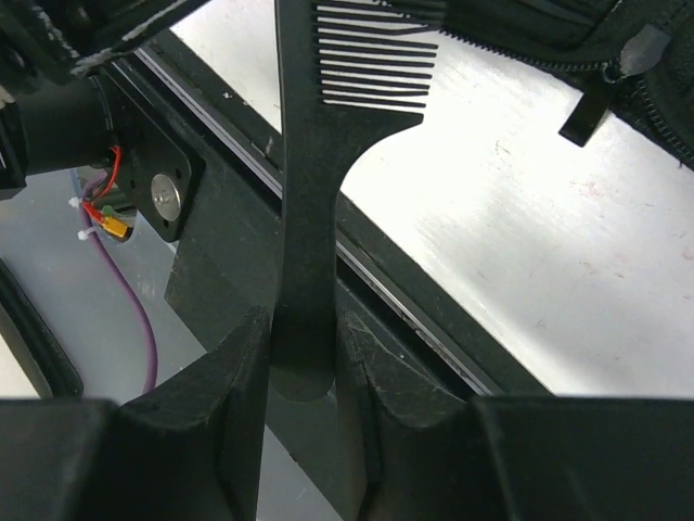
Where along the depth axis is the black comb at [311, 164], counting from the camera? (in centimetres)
11.7 cm

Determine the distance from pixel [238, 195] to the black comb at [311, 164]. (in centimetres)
15.0 cm

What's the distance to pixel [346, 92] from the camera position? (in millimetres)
112 mm

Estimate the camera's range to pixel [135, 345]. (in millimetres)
398 mm

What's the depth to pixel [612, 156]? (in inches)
5.8 in

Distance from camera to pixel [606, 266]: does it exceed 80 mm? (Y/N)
Y

